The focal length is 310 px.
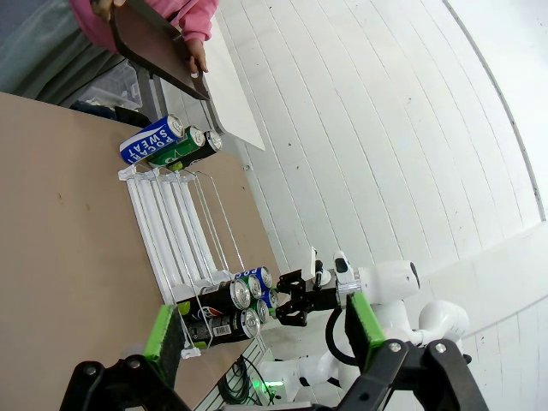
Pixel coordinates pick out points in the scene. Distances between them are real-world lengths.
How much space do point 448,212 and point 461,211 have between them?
0.313 feet

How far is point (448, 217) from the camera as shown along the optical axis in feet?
6.120

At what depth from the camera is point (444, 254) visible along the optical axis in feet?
6.141

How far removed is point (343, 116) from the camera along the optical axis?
2029 millimetres

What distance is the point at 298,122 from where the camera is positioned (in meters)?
2.115

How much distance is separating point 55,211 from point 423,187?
2.032 meters

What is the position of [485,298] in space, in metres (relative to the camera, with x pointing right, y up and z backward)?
(1.465, -0.616, -1.743)

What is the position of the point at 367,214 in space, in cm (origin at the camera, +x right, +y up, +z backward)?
(63.0, -3.3, -201.7)

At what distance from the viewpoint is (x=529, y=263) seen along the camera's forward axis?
1619 millimetres

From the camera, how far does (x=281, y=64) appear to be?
211.5cm

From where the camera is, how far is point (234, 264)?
86.5cm

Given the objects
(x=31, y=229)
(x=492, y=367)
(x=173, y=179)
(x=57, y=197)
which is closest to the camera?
(x=31, y=229)

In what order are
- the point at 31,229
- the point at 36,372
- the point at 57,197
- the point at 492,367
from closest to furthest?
the point at 36,372, the point at 31,229, the point at 57,197, the point at 492,367

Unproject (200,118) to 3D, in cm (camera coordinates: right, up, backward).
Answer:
(-55.9, 69.8, -227.7)

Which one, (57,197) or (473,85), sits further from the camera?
(473,85)

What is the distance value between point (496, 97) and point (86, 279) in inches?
96.74

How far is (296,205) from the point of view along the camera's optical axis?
2.151 meters

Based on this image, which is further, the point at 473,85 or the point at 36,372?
the point at 473,85

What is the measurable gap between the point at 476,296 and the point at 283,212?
1506 millimetres

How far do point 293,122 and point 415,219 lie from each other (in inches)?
42.44

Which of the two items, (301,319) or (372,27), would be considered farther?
(372,27)

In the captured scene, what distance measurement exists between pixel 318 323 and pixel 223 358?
1635mm

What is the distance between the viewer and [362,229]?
202.8 cm
